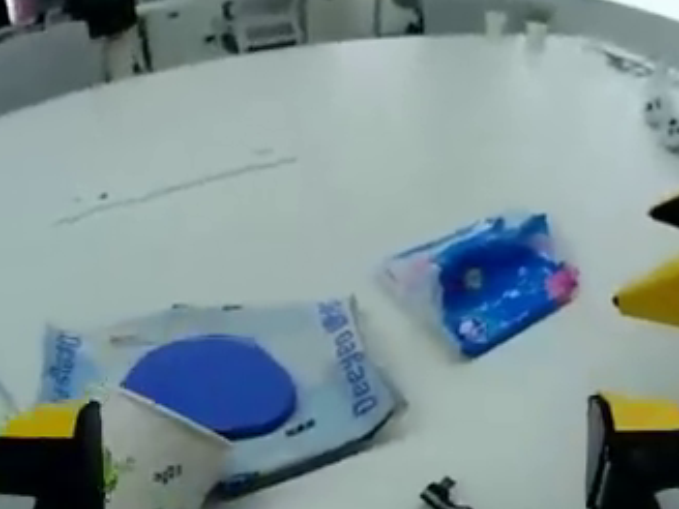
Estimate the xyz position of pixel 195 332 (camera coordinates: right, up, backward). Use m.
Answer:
(-0.093, -0.051, -0.272)

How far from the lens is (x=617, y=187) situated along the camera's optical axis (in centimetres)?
44.9

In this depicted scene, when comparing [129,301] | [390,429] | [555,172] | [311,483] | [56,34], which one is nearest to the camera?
[311,483]

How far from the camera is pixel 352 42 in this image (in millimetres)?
1062

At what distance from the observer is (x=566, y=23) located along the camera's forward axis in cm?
198.1

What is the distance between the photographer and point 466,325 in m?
0.285

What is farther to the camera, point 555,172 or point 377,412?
point 555,172

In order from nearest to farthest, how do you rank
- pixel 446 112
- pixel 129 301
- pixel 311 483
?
1. pixel 311 483
2. pixel 129 301
3. pixel 446 112

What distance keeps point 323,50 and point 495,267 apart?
85.1 centimetres

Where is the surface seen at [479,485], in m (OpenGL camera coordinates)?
(0.074, -0.123, -0.202)

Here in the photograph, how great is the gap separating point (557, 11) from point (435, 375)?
2536 millimetres

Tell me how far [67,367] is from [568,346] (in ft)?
1.095

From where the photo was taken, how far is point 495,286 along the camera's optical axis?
0.311 metres

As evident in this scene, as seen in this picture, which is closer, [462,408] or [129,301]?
[462,408]

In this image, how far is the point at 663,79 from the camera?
0.900 meters

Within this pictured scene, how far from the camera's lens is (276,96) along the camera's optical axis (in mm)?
694

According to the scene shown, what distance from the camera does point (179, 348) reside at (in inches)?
10.29

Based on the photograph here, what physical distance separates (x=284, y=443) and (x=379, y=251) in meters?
0.188

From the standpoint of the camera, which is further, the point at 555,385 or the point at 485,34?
the point at 485,34

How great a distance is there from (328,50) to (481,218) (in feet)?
2.494

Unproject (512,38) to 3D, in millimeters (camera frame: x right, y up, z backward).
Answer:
(573, 697, -1236)

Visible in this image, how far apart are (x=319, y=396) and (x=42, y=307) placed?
24.2 cm

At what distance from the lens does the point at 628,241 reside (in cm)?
36.6
